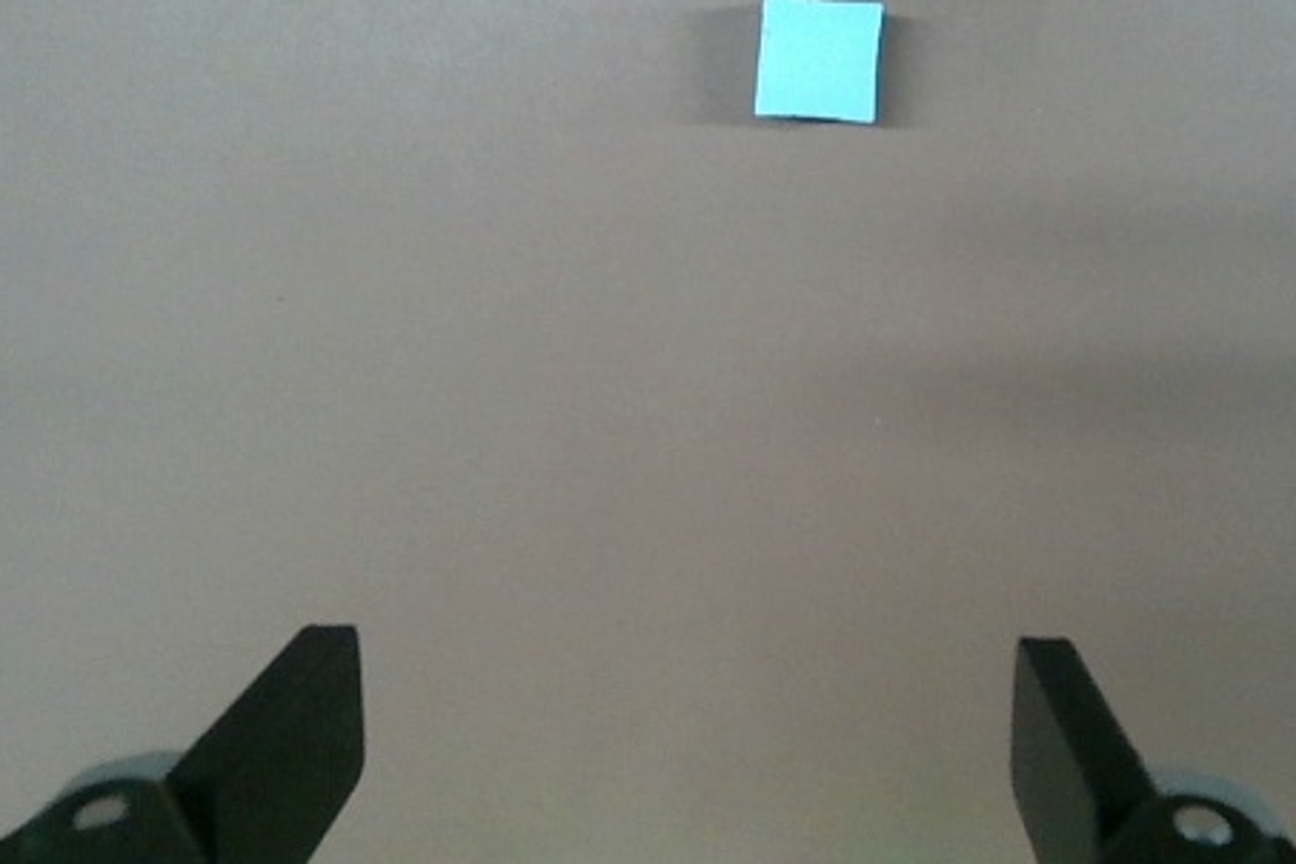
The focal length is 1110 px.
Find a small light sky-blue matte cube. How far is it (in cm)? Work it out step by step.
Location: (816, 70)
Endpoints: (758, 54), (875, 62)
Size in pixels = √((875 - 758)² + (62 - 54)²) = 117 px
True size ≈ 5.8 cm
Depth = focal length · true size / size in pixels = 1110 · 5.8 / 117 = 55.0 cm
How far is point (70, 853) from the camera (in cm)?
9.8
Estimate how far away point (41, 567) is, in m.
0.673
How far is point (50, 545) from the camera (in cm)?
67.0
